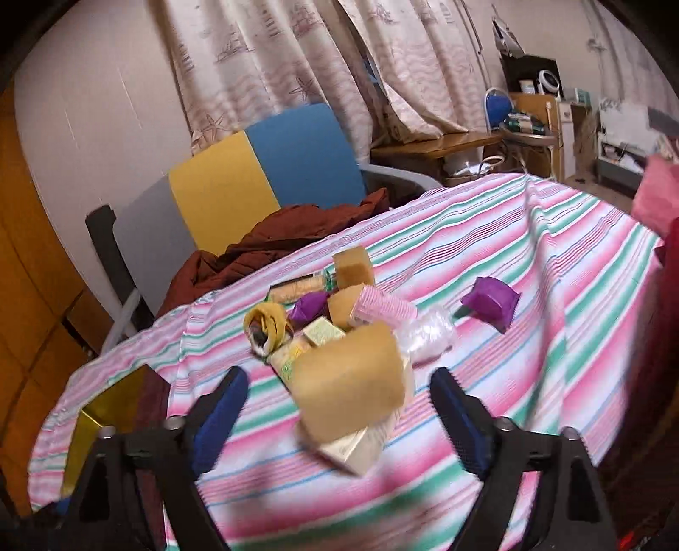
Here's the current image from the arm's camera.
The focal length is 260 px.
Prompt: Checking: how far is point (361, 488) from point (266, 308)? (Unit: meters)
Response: About 0.211 meters.

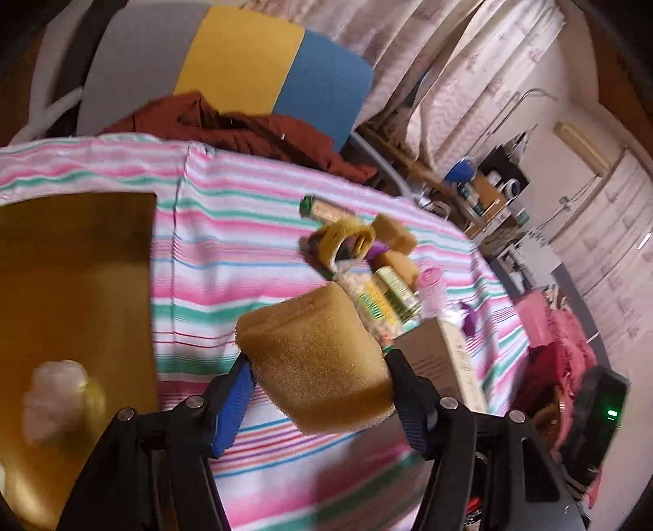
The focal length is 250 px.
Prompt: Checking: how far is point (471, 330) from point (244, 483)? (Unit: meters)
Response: About 0.383 meters.

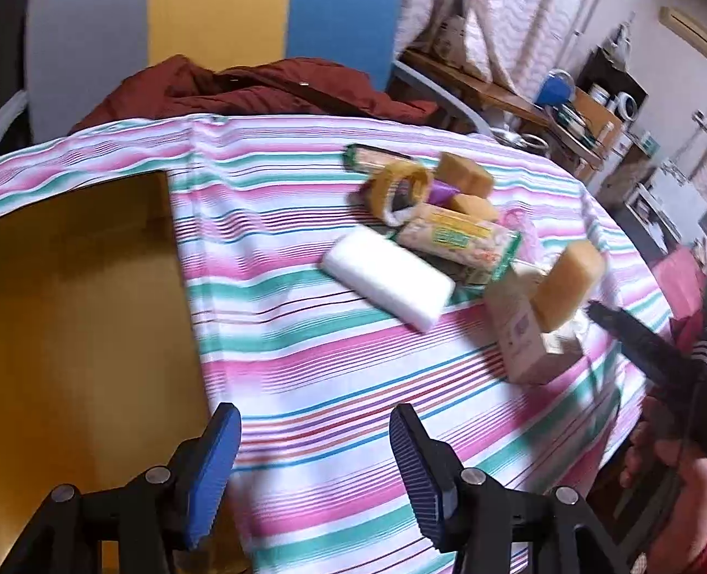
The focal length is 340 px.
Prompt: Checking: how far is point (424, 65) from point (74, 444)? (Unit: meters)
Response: About 1.369 meters.

